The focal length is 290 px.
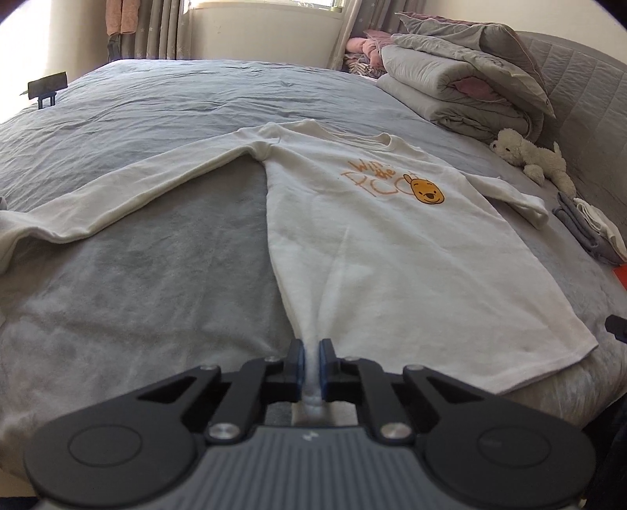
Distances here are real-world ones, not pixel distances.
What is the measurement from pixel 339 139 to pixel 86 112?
605 mm

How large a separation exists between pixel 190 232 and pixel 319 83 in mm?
936

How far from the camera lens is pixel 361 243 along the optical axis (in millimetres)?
254

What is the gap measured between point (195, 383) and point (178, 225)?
0.631 ft

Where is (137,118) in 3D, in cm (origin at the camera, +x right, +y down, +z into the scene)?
(-32.4, -29.9, 42.6)

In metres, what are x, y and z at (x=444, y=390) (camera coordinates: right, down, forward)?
(0.043, 0.036, 0.080)

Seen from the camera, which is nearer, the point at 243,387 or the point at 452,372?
the point at 243,387

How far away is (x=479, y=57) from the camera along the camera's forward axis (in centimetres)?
59.8

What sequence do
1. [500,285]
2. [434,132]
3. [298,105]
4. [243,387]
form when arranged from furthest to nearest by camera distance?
[434,132]
[298,105]
[500,285]
[243,387]

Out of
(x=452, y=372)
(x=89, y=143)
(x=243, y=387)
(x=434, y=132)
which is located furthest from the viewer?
(x=434, y=132)

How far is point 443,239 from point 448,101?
73.7cm

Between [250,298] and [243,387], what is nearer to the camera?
[243,387]

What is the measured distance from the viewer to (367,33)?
1.693 metres

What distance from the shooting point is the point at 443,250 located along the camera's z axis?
279 mm

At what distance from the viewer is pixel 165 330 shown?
0.548 ft

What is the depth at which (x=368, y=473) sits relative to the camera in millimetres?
46

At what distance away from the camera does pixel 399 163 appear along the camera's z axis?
16.75 inches

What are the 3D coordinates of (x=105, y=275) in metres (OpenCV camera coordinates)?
(-0.155, 0.000, 0.185)

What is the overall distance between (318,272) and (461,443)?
17.6 cm

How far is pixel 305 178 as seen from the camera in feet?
1.036

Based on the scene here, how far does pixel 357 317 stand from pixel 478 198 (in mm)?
331

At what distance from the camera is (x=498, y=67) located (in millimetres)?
547

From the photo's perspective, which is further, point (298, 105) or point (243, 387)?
point (298, 105)
